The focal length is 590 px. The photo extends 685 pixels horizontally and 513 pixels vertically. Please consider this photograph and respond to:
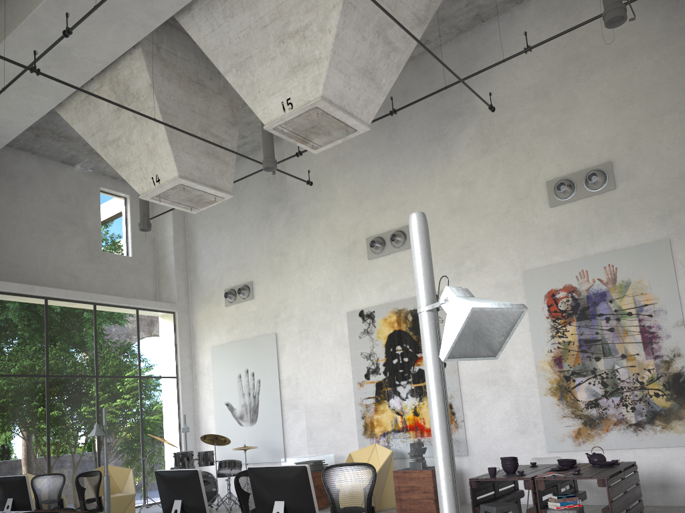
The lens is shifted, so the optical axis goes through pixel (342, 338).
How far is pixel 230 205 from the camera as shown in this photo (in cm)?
1528

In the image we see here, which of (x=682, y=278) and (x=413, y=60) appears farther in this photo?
(x=413, y=60)

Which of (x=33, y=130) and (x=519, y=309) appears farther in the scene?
(x=33, y=130)

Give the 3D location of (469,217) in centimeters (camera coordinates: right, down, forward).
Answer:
(231, -219, 1064)

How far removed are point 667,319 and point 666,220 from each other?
1473 mm

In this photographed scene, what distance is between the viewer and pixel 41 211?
549 inches

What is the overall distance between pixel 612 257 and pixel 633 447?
2.91 metres

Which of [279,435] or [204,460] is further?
[279,435]

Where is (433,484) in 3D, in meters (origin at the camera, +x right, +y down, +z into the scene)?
(1.46, 2.35, 9.40)

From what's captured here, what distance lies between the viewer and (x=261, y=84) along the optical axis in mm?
8438

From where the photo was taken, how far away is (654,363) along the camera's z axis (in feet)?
28.4

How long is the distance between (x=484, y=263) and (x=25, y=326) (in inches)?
1059

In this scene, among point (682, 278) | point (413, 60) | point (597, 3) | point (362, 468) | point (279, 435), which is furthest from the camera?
point (279, 435)

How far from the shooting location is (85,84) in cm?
1038

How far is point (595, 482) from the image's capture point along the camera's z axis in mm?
9073

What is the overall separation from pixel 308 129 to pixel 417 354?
180 inches

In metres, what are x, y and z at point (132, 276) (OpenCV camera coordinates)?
(-5.59, -1.63, 15.62)

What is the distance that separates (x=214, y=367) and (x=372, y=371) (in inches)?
207

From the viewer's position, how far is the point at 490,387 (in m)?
10.2

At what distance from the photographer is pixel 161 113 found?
9566 mm

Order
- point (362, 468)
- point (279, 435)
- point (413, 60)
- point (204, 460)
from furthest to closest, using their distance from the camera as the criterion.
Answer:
point (279, 435)
point (204, 460)
point (413, 60)
point (362, 468)

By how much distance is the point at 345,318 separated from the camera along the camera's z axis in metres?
12.2

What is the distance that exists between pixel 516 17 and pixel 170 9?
5.90 m
